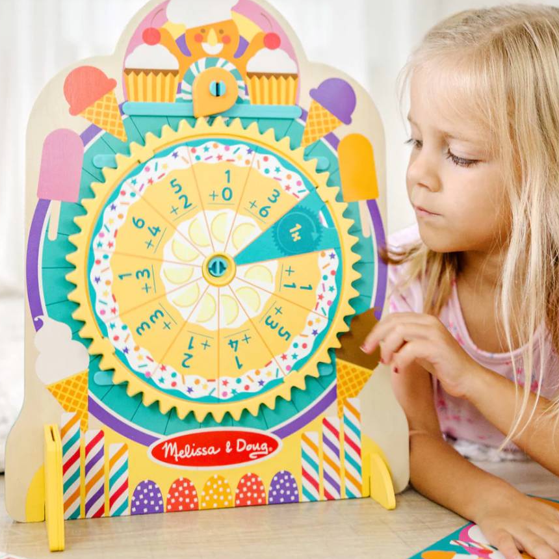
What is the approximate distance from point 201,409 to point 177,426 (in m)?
0.03

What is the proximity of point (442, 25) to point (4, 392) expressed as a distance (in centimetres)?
75

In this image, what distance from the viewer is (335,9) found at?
2.79 m

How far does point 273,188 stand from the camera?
0.83 metres

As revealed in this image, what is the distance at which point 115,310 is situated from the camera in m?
0.78

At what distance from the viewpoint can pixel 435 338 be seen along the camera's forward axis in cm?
84

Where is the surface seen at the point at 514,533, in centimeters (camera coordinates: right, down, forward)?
(21, 23, 71)

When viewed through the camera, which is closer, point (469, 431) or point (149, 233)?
point (149, 233)

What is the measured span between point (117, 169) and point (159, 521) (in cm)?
34

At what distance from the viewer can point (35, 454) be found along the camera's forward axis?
2.47 feet

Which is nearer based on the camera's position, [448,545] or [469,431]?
[448,545]

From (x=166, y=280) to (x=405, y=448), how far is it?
0.31 meters

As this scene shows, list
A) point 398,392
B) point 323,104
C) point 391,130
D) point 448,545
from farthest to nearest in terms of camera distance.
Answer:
point 391,130, point 398,392, point 323,104, point 448,545

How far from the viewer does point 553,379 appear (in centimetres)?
104

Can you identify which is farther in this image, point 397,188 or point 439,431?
point 397,188

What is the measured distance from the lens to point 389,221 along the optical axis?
2.80 metres

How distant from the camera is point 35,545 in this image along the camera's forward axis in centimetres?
70

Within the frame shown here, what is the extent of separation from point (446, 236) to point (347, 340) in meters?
0.17

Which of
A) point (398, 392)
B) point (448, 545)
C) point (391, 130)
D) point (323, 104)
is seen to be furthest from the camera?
point (391, 130)

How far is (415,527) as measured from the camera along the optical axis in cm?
76

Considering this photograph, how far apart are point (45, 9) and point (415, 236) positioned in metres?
1.88

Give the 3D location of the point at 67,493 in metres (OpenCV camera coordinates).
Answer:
(-0.20, 0.21, 0.77)

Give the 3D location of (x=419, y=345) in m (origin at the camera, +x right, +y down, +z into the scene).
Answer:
(0.15, 0.07, 0.83)
